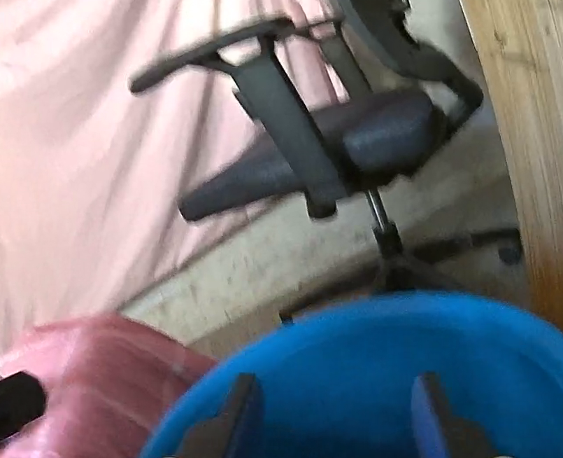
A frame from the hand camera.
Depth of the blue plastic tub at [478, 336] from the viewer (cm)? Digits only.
23.9
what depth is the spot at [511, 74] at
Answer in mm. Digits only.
496
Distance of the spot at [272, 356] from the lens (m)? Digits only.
0.294
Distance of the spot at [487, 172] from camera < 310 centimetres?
yes
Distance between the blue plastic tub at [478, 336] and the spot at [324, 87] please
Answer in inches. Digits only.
40.0
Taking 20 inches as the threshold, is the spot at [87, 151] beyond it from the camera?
yes
